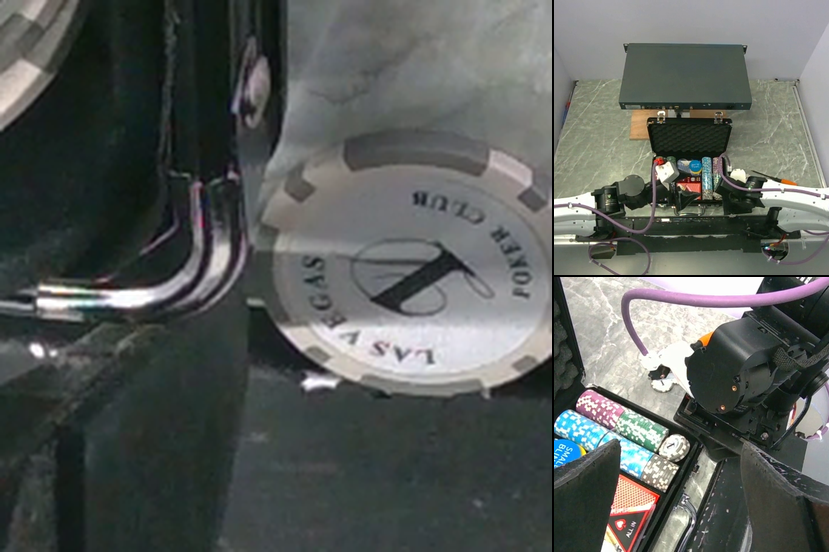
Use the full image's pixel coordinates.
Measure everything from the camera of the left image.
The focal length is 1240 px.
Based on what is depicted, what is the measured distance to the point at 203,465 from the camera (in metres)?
0.126

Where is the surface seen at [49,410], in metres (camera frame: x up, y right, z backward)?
(-0.010, -0.017, -0.100)

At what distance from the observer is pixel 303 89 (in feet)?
0.450

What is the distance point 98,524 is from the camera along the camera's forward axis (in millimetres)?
94

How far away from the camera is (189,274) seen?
110 mm

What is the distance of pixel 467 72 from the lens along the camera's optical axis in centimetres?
13.1

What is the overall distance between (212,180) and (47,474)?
2.7 centimetres

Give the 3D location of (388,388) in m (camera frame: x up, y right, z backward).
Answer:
(-0.014, 0.015, -0.164)

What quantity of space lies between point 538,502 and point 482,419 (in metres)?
0.018

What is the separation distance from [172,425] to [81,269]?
0.052ft

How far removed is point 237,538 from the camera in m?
0.193

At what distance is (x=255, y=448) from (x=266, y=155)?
3.01 inches

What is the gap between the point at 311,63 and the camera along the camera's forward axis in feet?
0.441

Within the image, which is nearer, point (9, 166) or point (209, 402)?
point (9, 166)

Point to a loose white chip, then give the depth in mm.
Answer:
(425, 271), 149 mm

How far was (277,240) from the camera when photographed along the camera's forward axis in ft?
0.494
